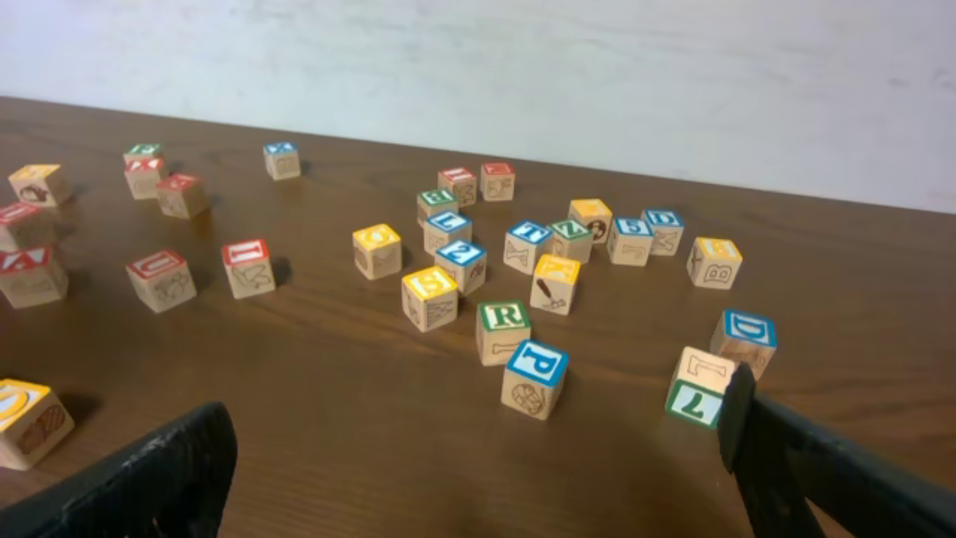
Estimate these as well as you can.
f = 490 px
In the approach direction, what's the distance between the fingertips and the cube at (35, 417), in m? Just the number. 0.115
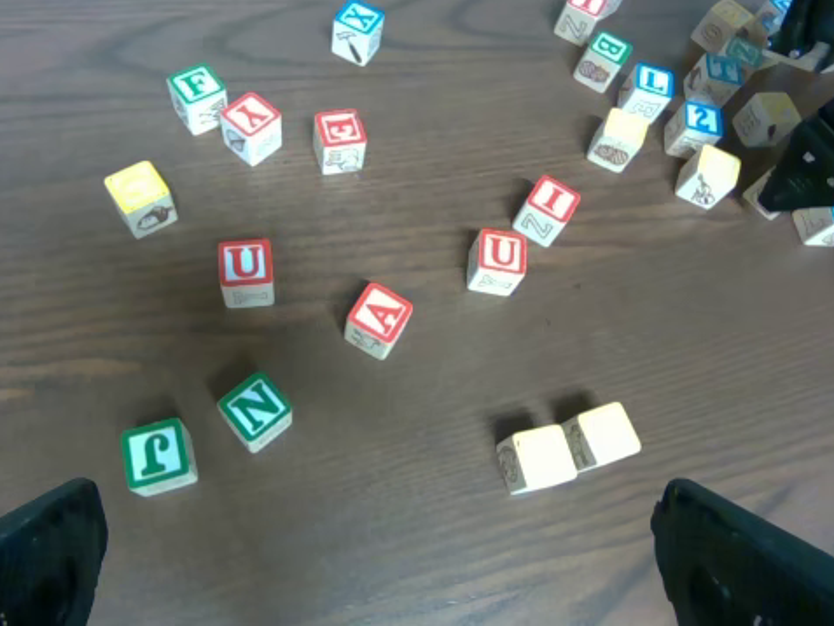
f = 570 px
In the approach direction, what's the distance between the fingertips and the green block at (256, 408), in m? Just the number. 0.176
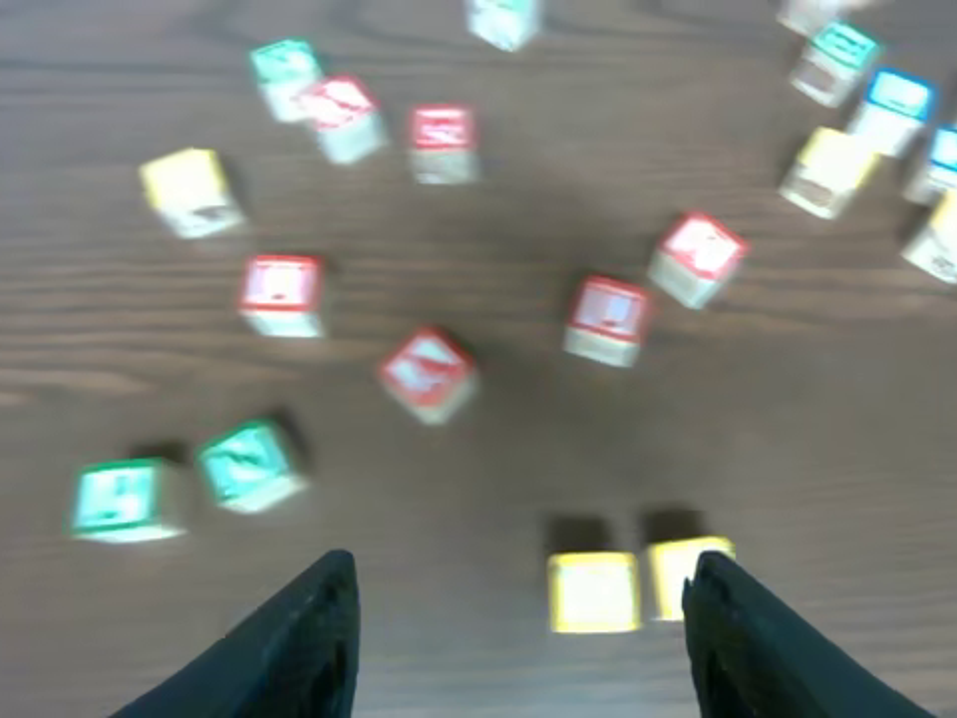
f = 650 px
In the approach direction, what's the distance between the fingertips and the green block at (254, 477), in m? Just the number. 0.155
